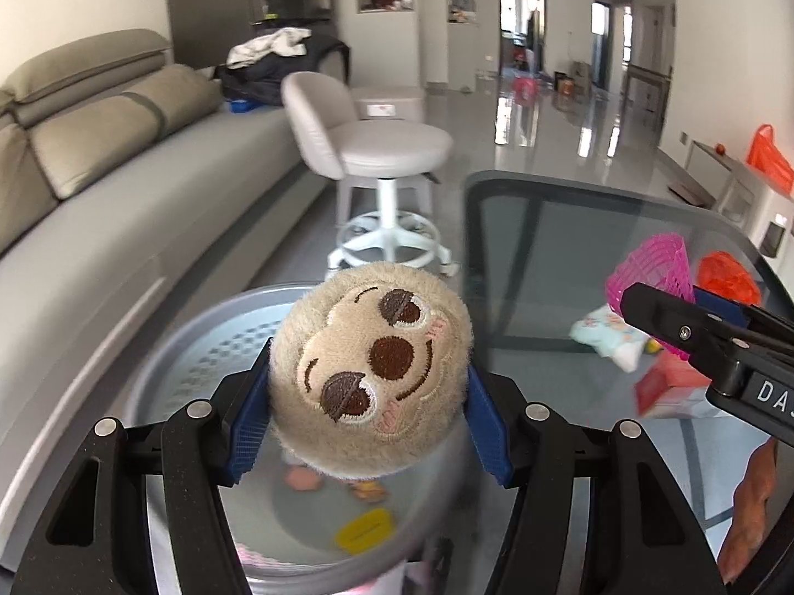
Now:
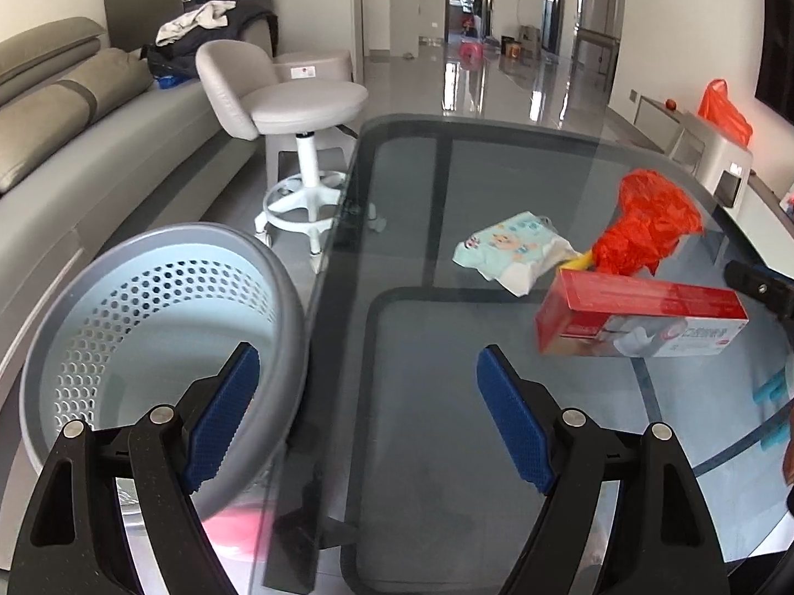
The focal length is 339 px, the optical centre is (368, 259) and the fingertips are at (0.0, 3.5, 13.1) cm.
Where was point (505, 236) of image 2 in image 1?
[615, 316]
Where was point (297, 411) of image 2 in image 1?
[465, 479]
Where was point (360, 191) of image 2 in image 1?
[472, 253]
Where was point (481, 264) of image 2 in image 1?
[597, 342]
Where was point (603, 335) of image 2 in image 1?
[686, 403]
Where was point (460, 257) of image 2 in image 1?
[579, 334]
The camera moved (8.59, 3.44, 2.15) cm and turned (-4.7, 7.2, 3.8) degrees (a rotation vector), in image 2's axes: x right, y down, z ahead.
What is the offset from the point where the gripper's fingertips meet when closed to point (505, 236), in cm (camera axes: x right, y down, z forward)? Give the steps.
Match in image 1: (615, 316)
Lens distortion: too large to triangulate
Estimated depth: about 24.9 cm
Right of the camera: about 10.7 cm
Down from the camera: about -1.8 cm
Offset = (right, down, depth) - fingertips = (10.7, -1.8, 24.9) - (0.0, 3.5, 13.1) = (10.7, -5.3, 11.8) cm
Between the fingers? no
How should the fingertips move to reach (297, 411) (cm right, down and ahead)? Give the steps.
Match in image 1: (465, 479)
Lens distortion: too large to triangulate
Estimated depth: about 18.7 cm
Right of the camera: about -4.3 cm
Down from the camera: about 9.2 cm
Offset = (right, down, depth) - fingertips = (-4.3, 9.2, 18.7) - (0.0, 3.5, 13.1) = (-4.3, 5.7, 5.6) cm
Between the fingers? no
